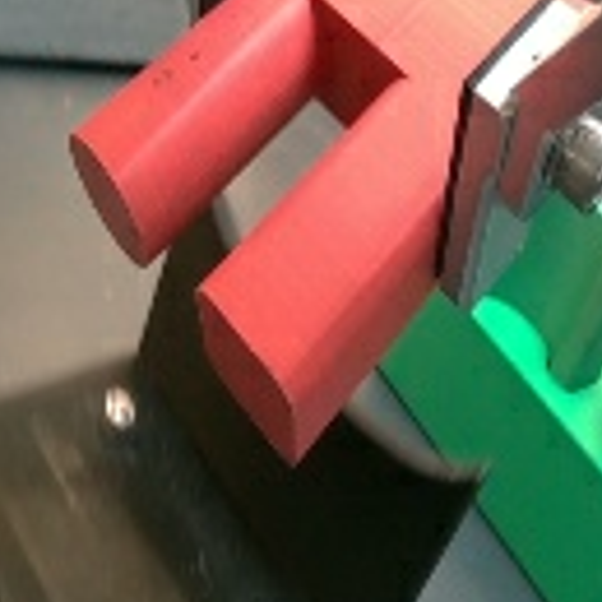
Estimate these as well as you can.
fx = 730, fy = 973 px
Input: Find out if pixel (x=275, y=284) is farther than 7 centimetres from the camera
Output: Yes.
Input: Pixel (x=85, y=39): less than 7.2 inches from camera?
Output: No.
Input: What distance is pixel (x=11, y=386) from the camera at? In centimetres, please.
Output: Around 24.2 centimetres.
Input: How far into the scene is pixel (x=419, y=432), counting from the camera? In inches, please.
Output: Depth: 13.0 inches.
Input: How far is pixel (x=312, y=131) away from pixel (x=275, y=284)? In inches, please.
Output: Around 15.4 inches, point to point.
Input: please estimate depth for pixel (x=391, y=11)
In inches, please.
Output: 5.6 inches, roughly.
